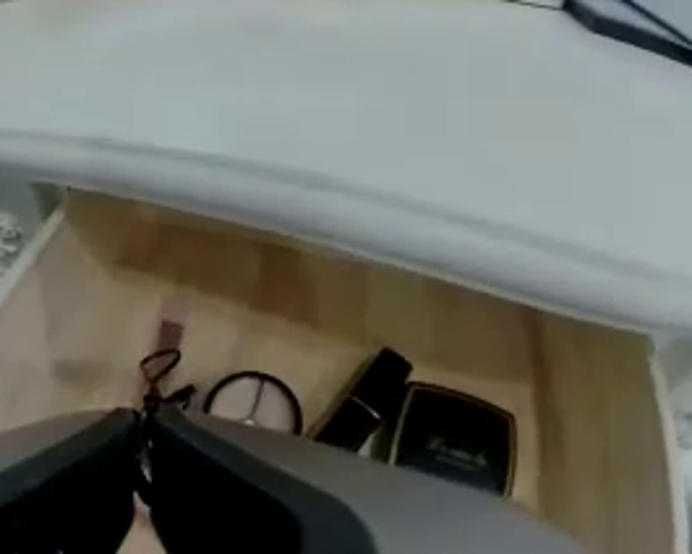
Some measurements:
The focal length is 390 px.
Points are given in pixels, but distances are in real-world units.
**Question:** What distance is there between the point at (327, 309) and the point at (48, 97)? Tell me briefly.
**Answer:** Somewhere around 205 millimetres.

**Question:** hey which is further back, the point at (455, 448) or the point at (178, 53)
Tell me briefly.
**Answer:** The point at (455, 448) is further.

**Question:** Which object lies further away from the lens, the point at (48, 97) or the point at (327, 309)? Tell me briefly.
**Answer:** The point at (327, 309) is farther.

**Question:** By what amount is the point at (272, 341) deeper than the point at (398, 173)? Tell me briefly.
**Answer:** Estimated 99 millimetres.

**Question:** how far away is the point at (455, 448) from the point at (272, 341)
Tell me briefly.
**Answer:** About 117 millimetres apart.

**Question:** Let me check the distance from the point at (178, 53) to the point at (398, 173). Tell me briefly.
**Answer:** They're about 140 millimetres apart.

**Question:** What distance separates the point at (194, 241) from the camera? Tell me briefly.
**Answer:** Depth: 269 millimetres.

